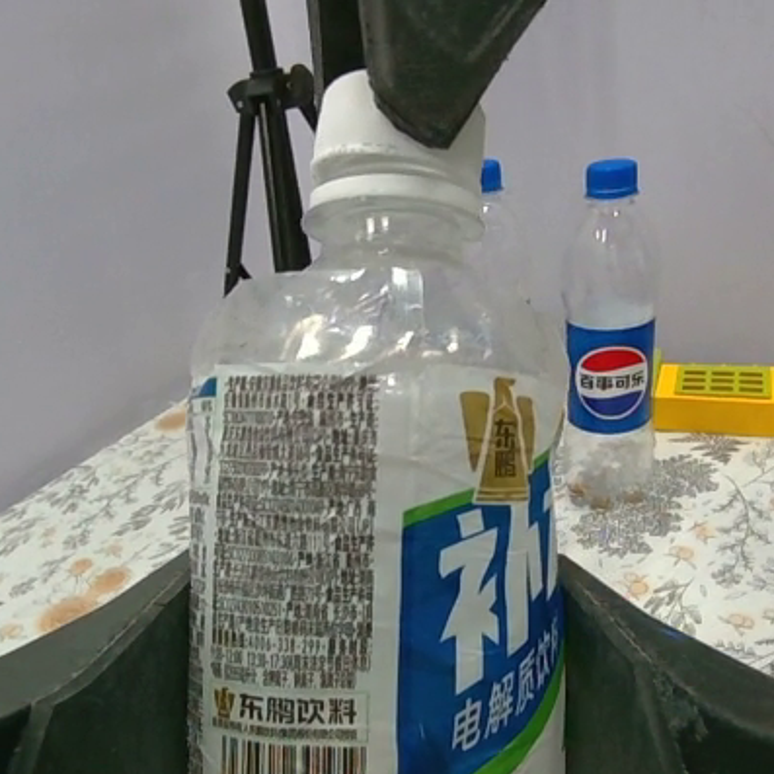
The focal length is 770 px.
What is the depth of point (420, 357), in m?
0.105
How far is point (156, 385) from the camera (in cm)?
82.6
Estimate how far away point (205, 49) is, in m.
0.806
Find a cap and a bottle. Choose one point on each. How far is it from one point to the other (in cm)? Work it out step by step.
Cap: pixel (609, 176), depth ≈ 45.1 cm
Bottle: pixel (375, 702), depth ≈ 10.3 cm
Offset across the image ≈ 24.7 cm
Depth offset = 45.1 − 10.3 = 34.8 cm
Total distance = √(offset across the image² + depth offset²) = √(24.7² + 34.8²) = 42.7 cm
